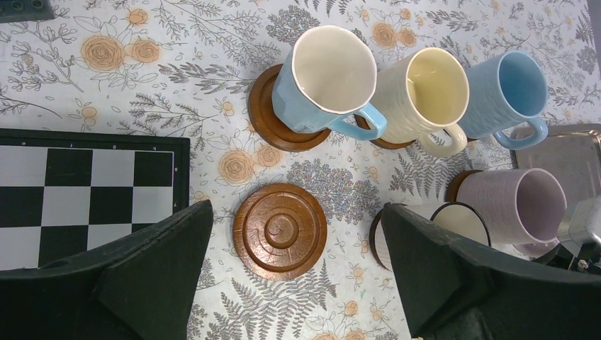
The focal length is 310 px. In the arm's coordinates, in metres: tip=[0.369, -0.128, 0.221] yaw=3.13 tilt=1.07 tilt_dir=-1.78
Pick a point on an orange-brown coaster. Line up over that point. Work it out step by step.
Orange-brown coaster: at (281, 227)
Spot straight below the gripper: (239, 218)
Gap right in the image ≈ 0.048 m
Gap up in the image ≈ -0.008 m
Image right, in the arm's axes = (cos(yaw), sin(yaw)) = (cos(3.13), sin(3.13)) = (-1.000, 0.012)
Image up, in the arm's axes = (-sin(yaw), cos(yaw)) = (-0.012, -1.000)
Move = gap right * image right + gap up * image up = 0.048 * (-1.000, 0.012) + (-0.008) * (-0.012, -1.000) = (-0.048, 0.009) m
Target = tip + move = (0.369, -0.128) + (-0.048, 0.009) = (0.321, -0.119) m
Length of the move = sqrt((-0.048)^2 + 0.009^2) = 0.049 m
Lined up to begin with (within 0.02 m)? 0.049 >= 0.02, so no
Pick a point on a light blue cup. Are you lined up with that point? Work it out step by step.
Light blue cup: at (324, 88)
Spot straight below the gripper: (239, 218)
Gap right in the image ≈ 0.085 m
Gap up in the image ≈ 0.147 m
Image right, in the arm's axes = (cos(yaw), sin(yaw)) = (cos(3.13), sin(3.13)) = (-1.000, 0.012)
Image up, in the arm's axes = (-sin(yaw), cos(yaw)) = (-0.012, -1.000)
Move = gap right * image right + gap up * image up = 0.085 * (-1.000, 0.012) + 0.147 * (-0.012, -1.000) = (-0.087, -0.146) m
Target = tip + move = (0.369, -0.128) + (-0.087, -0.146) = (0.282, -0.274) m
Length of the move = sqrt((-0.087)^2 + (-0.146)^2) = 0.170 m
Lined up (within 0.02 m)? 0.170 >= 0.02, so no
